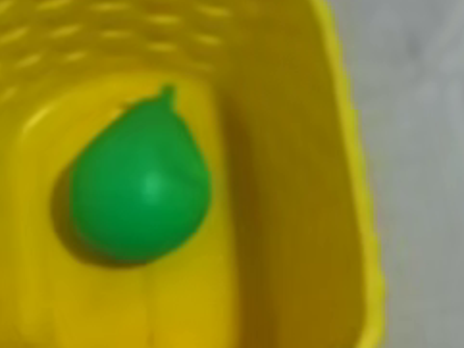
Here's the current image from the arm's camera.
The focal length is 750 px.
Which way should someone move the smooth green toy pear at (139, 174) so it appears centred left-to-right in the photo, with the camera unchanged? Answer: Right.
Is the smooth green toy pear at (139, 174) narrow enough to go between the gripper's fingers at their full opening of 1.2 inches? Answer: No.
